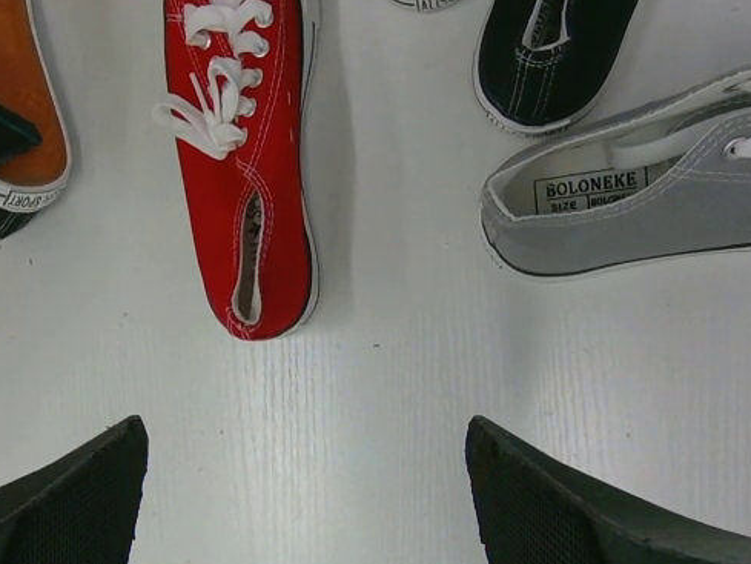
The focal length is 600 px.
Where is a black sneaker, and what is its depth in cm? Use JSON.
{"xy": [556, 25], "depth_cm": 24.3}
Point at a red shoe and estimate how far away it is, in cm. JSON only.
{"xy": [240, 26], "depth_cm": 30.2}
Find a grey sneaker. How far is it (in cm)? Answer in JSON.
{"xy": [690, 172], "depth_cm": 23.2}
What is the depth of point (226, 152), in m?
0.315
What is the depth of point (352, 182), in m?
0.336
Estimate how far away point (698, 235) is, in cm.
25.2
